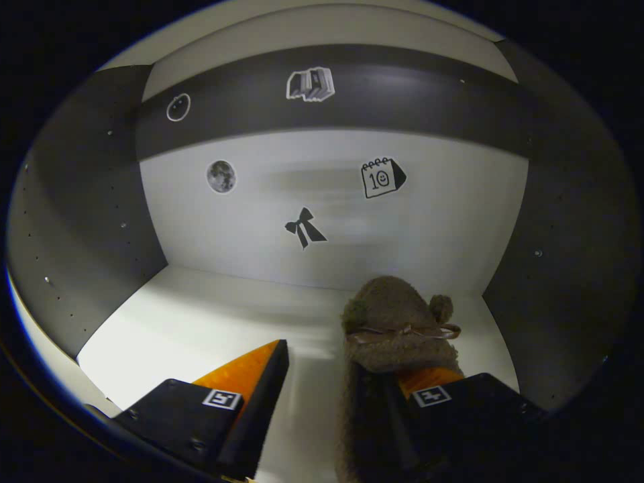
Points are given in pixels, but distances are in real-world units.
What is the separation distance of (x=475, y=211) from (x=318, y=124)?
182 millimetres

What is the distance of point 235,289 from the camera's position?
0.257 meters

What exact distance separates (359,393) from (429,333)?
0.171 feet

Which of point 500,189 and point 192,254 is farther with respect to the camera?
point 192,254

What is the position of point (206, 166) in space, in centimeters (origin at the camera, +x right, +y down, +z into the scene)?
(-13.1, -9.7, 20.4)

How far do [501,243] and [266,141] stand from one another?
11.24 inches

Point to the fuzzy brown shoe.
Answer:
(394,321)

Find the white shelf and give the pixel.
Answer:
(196, 329)

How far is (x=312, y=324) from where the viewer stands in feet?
0.676

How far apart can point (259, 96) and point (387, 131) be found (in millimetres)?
131

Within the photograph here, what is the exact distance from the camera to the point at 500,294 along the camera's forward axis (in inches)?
7.07

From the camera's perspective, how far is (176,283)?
0.259 meters

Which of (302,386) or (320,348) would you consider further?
(320,348)

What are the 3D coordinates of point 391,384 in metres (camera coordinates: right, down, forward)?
(0.033, 0.076, 0.075)

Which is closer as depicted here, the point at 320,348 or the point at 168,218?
the point at 320,348

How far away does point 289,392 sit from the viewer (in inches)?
5.18

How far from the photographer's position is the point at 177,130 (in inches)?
7.26

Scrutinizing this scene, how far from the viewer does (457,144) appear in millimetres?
151

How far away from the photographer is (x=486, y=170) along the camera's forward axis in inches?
6.06
